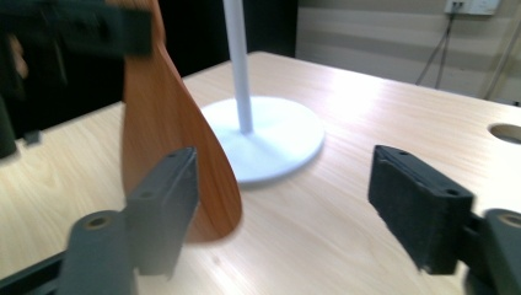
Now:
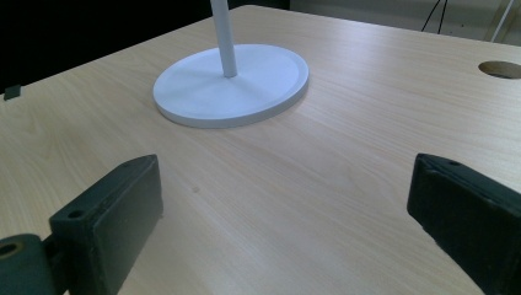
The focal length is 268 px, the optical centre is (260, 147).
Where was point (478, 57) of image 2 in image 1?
[486, 118]
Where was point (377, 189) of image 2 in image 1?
[401, 268]
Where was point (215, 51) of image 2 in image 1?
[231, 102]
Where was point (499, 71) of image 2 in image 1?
[510, 134]
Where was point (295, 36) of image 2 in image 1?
[307, 88]
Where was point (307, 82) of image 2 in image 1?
[323, 141]
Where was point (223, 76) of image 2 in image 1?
[239, 132]
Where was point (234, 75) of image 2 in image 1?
[250, 131]
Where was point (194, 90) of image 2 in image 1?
hidden
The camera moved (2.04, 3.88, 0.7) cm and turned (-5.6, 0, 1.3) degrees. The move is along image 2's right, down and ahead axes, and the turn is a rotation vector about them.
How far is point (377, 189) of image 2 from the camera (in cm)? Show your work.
In image 1: (401, 268)
Lens distortion: small
Corrected for the turn = (401, 268) rotated by (5.6, 0, -1.3) degrees = (398, 235)
Shift in y = 235 - 189 = 46 px
Pixels from centre = 235 - 147 = 88 px
Depth = (focal length * move down - pixels from centre * move ahead) / shift = (268 * 3.88 - 88 * 0.7) / 46 = (1039.84 - 61.6) / 46 = 978.24 / 46 = 21.3 cm
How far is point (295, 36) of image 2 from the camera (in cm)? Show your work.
In image 1: (307, 88)
Lens distortion: small
Corrected for the turn = (307, 88) rotated by (5.6, 0, -1.3) degrees = (307, 59)
Shift in y = 59 - 36 = 23 px
Pixels from centre = 59 - 147 = -88 px
Depth = (focal length * move down - pixels from centre * move ahead) / shift = (268 * 3.88 - (-88) * 0.7) / 23 = (1039.84 - (-61.6)) / 23 = 1101.44 / 23 = 47.9 cm
